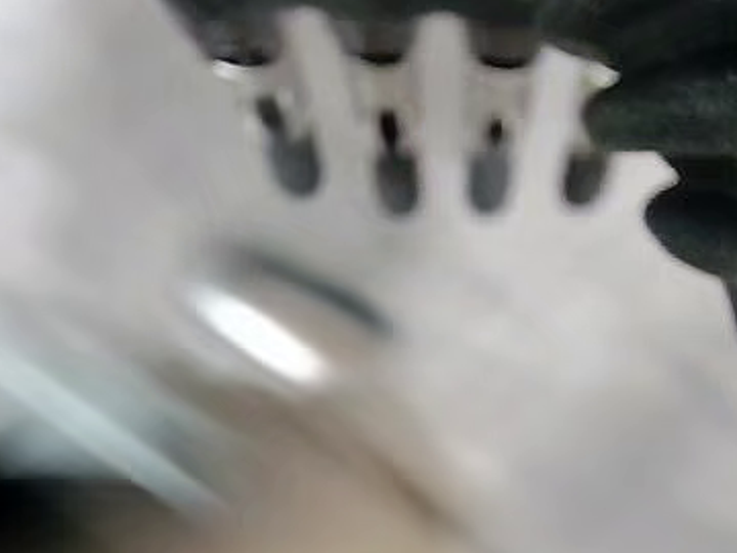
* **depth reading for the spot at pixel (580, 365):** 0.584 m.
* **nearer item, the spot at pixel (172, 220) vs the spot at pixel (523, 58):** The spot at pixel (523, 58).
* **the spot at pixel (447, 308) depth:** 0.570 m.
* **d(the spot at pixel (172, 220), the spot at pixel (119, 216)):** 0.044 m.
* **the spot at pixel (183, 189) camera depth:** 0.549 m.
